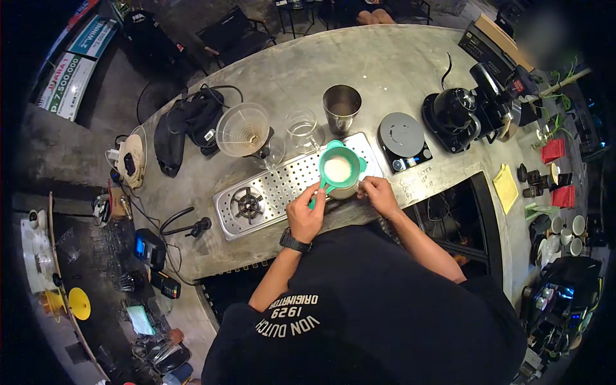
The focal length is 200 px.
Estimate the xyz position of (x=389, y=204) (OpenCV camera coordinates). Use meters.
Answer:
(0.167, 0.014, 0.423)

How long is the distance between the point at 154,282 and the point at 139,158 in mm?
562

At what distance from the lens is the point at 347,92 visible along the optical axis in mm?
420

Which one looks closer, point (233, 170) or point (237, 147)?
point (237, 147)

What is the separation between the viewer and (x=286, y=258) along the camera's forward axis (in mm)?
391

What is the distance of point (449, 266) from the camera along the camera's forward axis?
34.0 centimetres

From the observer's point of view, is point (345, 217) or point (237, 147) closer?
point (237, 147)

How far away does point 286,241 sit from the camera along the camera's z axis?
1.328ft

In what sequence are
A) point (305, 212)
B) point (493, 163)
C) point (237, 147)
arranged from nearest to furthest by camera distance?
point (305, 212) → point (237, 147) → point (493, 163)

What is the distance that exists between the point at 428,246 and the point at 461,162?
0.382m

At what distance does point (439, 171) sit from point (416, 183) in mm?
98

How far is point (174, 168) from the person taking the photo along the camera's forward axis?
593 millimetres

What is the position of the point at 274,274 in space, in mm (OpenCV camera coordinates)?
(-85, 164, 393)

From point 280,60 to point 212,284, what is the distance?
3.128ft

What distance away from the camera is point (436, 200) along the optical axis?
1263 mm

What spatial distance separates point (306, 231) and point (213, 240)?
0.387m

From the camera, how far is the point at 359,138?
567 millimetres

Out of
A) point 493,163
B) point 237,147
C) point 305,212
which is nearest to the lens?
point 305,212

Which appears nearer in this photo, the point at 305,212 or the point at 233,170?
the point at 305,212

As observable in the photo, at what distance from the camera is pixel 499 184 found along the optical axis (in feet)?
1.693

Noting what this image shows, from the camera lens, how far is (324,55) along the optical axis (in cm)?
60.0

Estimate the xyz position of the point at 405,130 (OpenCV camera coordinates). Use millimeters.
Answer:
(270, -203, 522)

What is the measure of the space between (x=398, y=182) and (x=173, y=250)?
0.835 m
